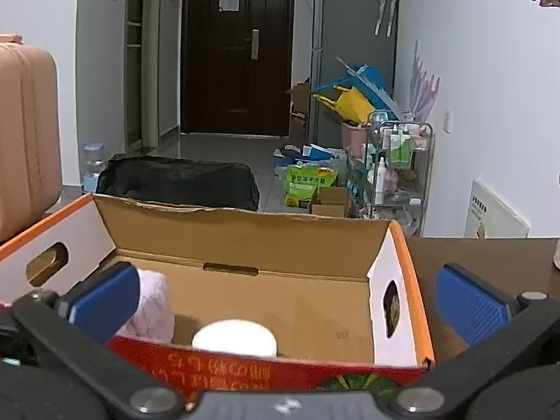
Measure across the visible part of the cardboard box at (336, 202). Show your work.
Actual size ≈ 20.5 cm
Edges: (310, 202), (351, 202)
Size in pixels = 351 - 310 = 41 px
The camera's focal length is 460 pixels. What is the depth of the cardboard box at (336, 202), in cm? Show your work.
Distance from the camera = focal length · actual size / size in pixels = 460 · 20.5 / 41 = 230.0 cm
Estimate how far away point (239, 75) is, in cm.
478.4
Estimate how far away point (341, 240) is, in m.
0.451
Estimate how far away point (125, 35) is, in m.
3.310
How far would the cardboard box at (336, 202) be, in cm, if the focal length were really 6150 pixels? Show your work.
Distance from the camera = focal length · actual size / size in pixels = 6150 · 20.5 / 41 = 3075.0 cm
